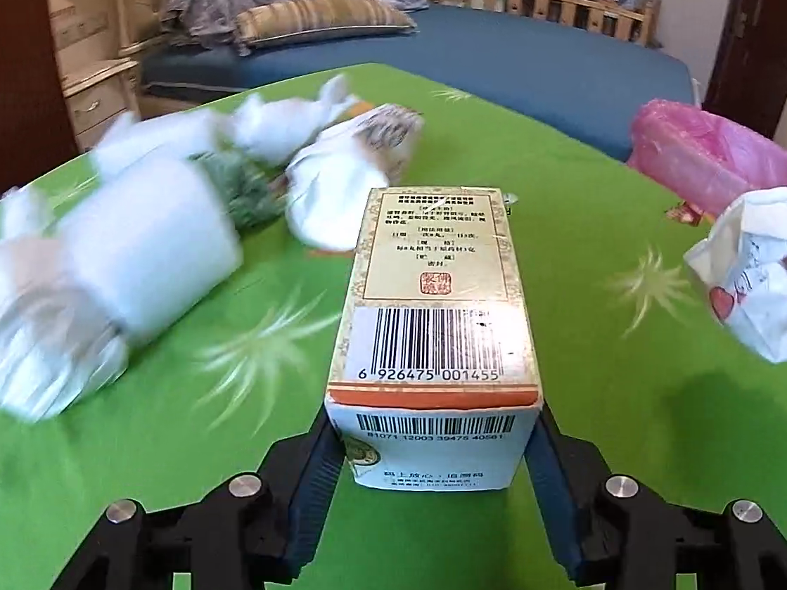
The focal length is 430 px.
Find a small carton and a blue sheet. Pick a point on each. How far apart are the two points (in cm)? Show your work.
Small carton: pixel (435, 396), depth ≈ 9.2 cm
Blue sheet: pixel (580, 82), depth ≈ 94.7 cm
Difference in the image plane ≈ 66.2 cm
Depth difference = 94.7 − 9.2 = 85.5 cm
Total distance = √(difference in the image plane² + depth difference²) = √(66.2² + 85.5²) = 108.1 cm
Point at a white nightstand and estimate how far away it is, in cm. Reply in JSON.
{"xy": [100, 91], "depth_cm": 103.7}
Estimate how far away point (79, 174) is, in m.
0.271
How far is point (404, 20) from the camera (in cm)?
119.1
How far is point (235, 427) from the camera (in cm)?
13.8
